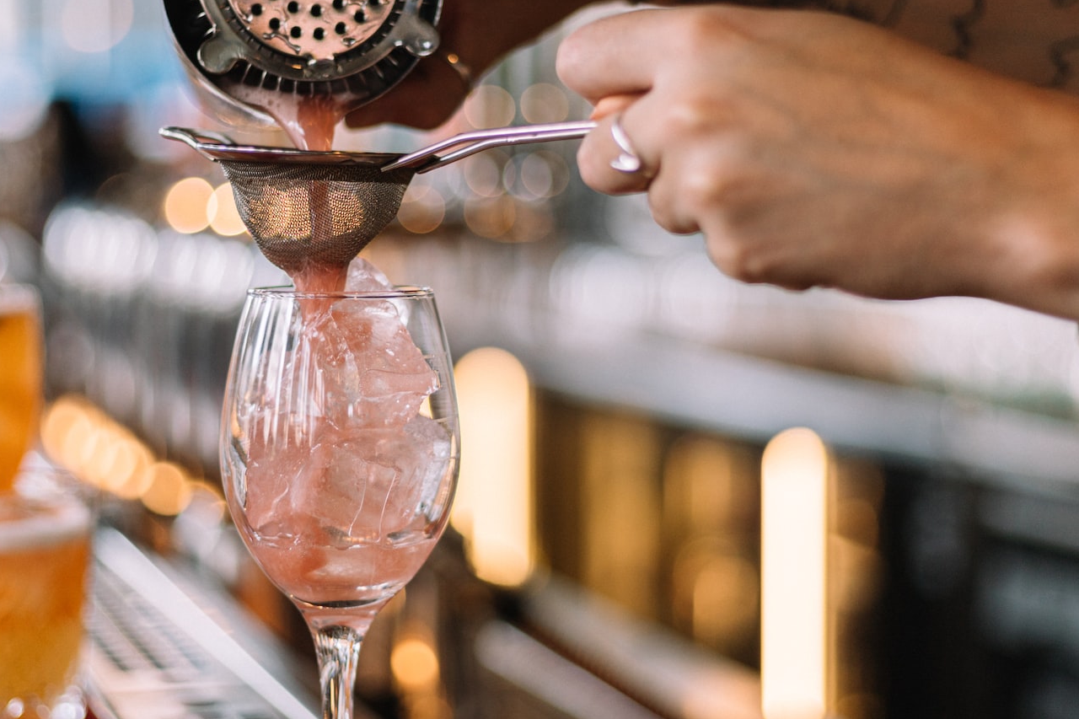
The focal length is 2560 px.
Query: Say the depth of the fine mesh strainer at pixel (338, 190). No need to be exact.
Result: roughly 86 centimeters
Query: Camera-to-pixel (377, 71) range? No need to be exact.
Result: roughly 90 centimeters
Query: Find the distance between pixel (867, 228) and the camera. No need to be exact.
Result: roughly 76 centimeters
Query: What depth would a depth sensor at the camera report for pixel (394, 395)? No need to be exact.
Result: roughly 84 centimeters
Query: What is the depth value of pixel (902, 203)? No need to be exact.
Result: roughly 75 centimeters
